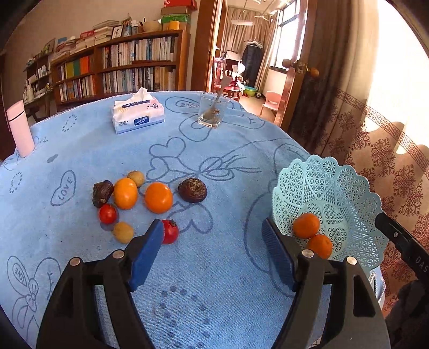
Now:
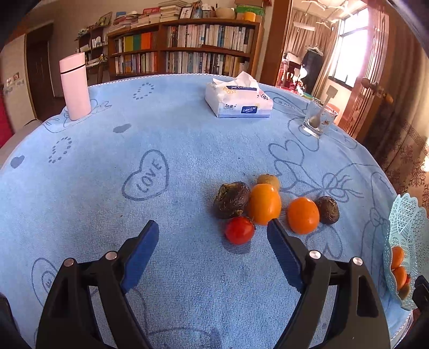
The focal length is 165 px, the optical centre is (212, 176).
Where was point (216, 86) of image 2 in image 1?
[114, 107]
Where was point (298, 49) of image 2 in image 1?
[238, 46]
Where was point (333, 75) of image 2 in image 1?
[274, 64]
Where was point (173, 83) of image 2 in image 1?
[91, 110]
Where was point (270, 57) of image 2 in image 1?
[199, 60]
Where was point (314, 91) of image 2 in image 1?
[257, 84]
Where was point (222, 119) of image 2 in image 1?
[120, 134]
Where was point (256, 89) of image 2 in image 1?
[149, 100]
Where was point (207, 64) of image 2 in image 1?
[139, 79]
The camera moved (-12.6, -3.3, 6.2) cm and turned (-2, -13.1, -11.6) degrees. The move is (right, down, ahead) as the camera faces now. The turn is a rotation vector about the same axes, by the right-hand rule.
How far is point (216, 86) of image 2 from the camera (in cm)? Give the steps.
In image 1: (114, 107)
Lens distortion: too large to triangulate
Estimated depth ≈ 29.1 cm
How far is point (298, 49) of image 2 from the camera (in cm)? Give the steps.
In image 1: (238, 46)
Lens distortion: too large to triangulate
Estimated depth ≈ 310.5 cm
